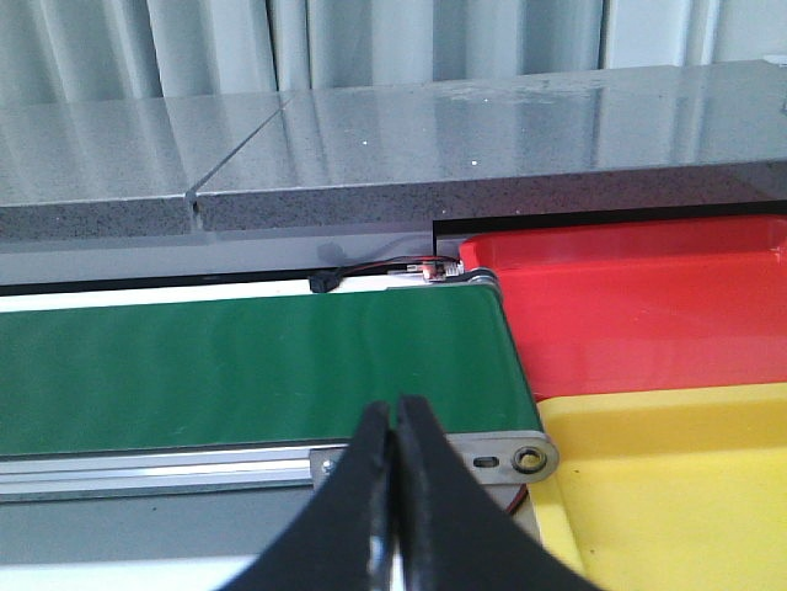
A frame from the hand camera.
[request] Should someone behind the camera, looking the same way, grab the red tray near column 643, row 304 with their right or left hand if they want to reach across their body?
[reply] Left
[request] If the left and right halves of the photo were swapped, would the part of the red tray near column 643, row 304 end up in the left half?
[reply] Yes
